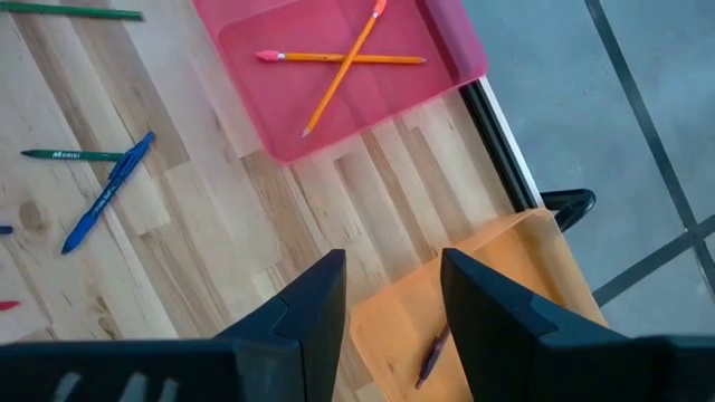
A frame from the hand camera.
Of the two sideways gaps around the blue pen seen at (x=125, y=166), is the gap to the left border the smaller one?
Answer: yes
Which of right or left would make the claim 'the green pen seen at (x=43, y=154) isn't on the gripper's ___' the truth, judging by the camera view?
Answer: right
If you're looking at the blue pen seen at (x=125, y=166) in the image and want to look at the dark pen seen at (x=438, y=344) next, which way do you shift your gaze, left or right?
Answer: right
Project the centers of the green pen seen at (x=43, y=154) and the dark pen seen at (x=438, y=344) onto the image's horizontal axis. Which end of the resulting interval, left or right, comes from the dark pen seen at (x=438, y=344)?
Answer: right
